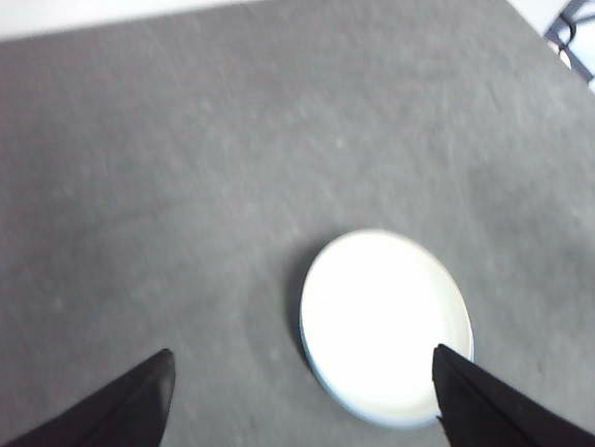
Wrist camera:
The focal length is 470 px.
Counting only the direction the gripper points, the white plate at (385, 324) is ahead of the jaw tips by 13.9 in.
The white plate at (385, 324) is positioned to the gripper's right.
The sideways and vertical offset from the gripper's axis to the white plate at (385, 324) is 3.5 in right and 7.6 in down.
